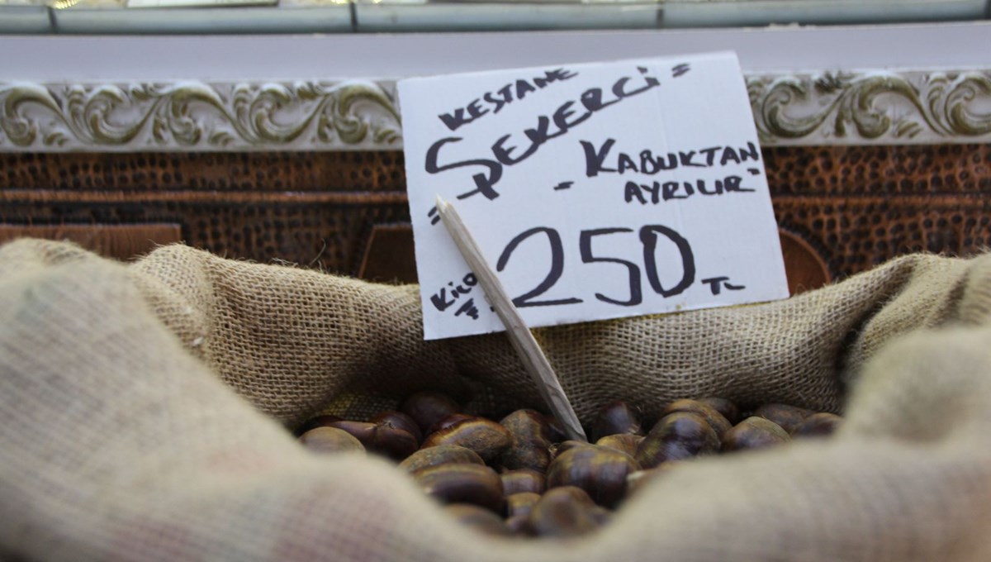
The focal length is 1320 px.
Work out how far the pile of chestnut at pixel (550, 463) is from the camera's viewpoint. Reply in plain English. The range from the camera to the pile of chestnut at pixel (550, 463) is 48.6 cm.
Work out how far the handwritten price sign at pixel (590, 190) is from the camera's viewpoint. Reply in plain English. The range from the camera to the handwritten price sign at pixel (590, 190) is 56.4 cm.
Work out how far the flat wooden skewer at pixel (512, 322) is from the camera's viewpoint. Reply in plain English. The range from the camera to the flat wooden skewer at pixel (512, 322) is 54.0 cm.
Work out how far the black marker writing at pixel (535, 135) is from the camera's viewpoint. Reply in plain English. The range from the camera to the black marker writing at pixel (535, 135) is 57.0 cm.
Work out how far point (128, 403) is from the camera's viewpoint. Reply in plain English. The range from the camera to point (128, 403) is 39.0 cm.
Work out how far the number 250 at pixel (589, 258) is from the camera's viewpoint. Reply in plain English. The range from the camera to the number 250 at pixel (589, 258) is 55.6 cm.
